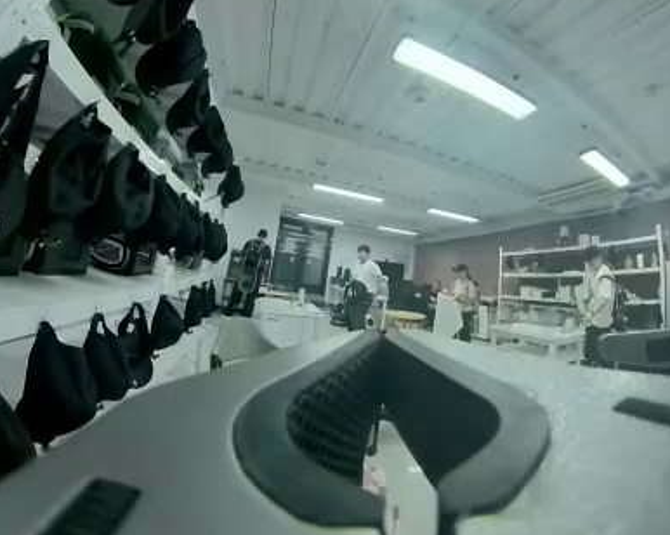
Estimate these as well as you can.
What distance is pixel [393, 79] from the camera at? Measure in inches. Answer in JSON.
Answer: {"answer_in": 72.1}
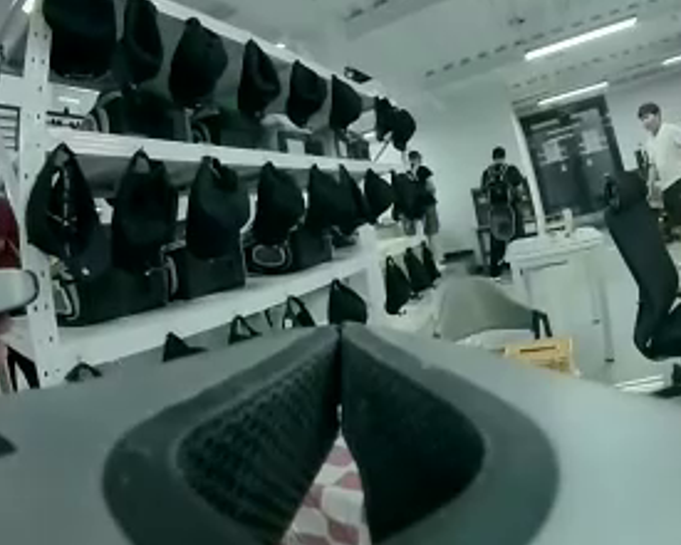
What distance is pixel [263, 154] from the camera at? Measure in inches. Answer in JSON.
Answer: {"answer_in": 43.3}
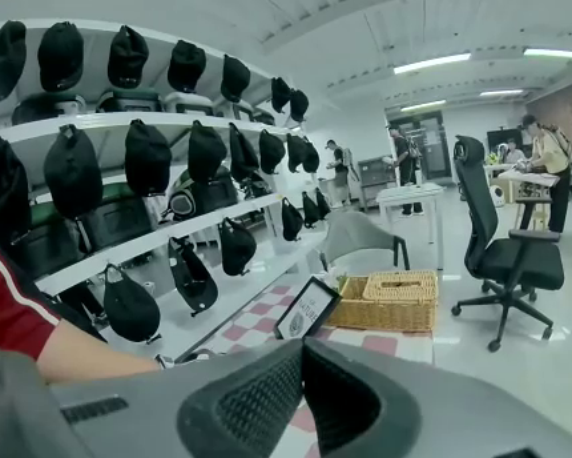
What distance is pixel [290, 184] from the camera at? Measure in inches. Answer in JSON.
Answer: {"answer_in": 51.6}
